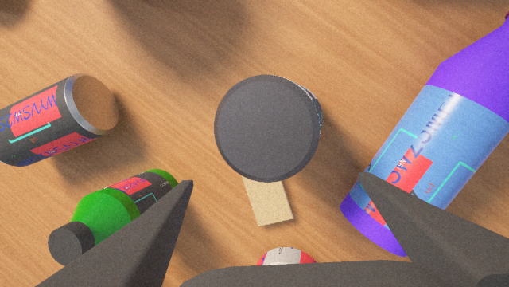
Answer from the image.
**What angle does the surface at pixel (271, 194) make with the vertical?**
90 degrees.

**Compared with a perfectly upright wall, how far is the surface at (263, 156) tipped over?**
90 degrees.

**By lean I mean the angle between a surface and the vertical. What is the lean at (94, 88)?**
0 degrees.

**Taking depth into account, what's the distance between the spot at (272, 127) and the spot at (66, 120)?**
8.4 inches.

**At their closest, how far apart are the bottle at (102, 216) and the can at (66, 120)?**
2.0 inches.

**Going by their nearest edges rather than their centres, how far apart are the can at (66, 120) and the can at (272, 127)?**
5.8 inches.

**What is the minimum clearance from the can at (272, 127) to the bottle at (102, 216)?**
4.3 inches.

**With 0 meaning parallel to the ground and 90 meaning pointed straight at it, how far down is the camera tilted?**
74 degrees.

